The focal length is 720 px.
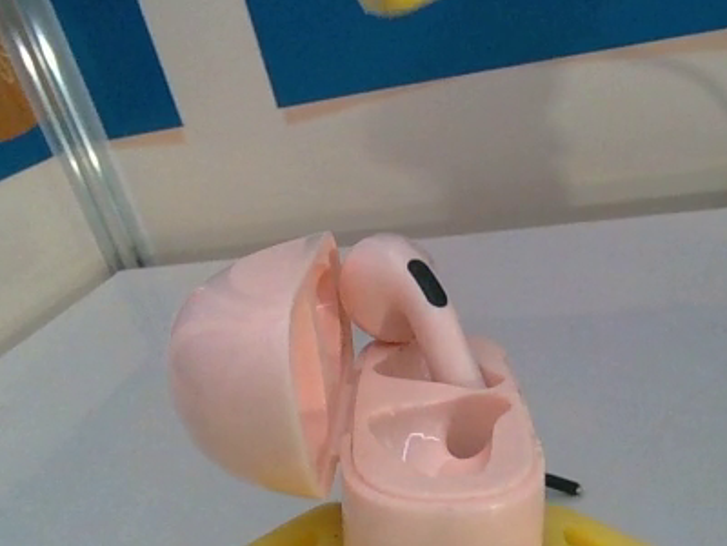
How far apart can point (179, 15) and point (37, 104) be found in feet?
0.601

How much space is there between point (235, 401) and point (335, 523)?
0.021m

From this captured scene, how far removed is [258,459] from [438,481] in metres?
0.021

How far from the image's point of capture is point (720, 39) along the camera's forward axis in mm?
541

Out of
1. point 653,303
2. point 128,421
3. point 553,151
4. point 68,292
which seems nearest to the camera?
point 653,303

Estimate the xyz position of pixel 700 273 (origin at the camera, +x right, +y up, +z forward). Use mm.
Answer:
(224, -1, 455)

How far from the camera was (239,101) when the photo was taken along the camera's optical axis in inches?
28.28

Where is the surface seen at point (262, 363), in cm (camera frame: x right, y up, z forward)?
(-1.0, -0.9, 7.1)

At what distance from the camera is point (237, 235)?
0.788 m

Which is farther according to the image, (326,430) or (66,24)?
(66,24)

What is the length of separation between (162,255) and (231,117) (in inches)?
7.80

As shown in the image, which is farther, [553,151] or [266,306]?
[553,151]

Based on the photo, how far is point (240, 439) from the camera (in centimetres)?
7.6

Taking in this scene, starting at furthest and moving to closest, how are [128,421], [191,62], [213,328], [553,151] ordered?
[191,62] > [553,151] > [128,421] > [213,328]

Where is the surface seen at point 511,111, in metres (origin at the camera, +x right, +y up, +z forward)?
(0.132, 0.143, 0.626)

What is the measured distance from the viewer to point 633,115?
23.22 inches

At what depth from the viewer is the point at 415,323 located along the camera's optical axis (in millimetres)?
90

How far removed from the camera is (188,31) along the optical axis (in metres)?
0.704

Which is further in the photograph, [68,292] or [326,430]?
[68,292]

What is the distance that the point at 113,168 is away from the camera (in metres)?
0.802

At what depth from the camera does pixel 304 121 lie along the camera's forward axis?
2.301ft

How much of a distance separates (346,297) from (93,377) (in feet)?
1.702

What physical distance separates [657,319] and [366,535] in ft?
1.299
